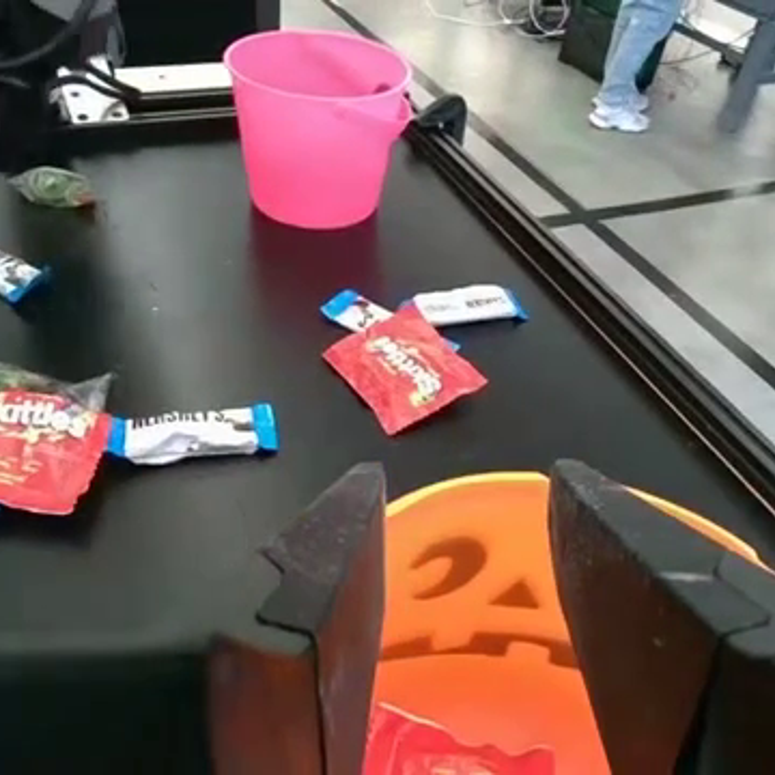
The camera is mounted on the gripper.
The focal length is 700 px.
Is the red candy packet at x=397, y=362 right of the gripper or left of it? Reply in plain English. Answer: Aligning the TCP with the red candy packet at x=397, y=362 requires a shift to the left.
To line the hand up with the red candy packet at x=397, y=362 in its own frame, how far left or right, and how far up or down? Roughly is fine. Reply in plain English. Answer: The alignment correction needed for the red candy packet at x=397, y=362 in gripper coordinates is 1 centimeter to the left and 9 centimeters down.
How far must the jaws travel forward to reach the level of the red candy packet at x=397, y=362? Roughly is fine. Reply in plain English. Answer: Only counting the approach direction, the red candy packet at x=397, y=362 is forward of the fingertip plane by 33 centimeters.
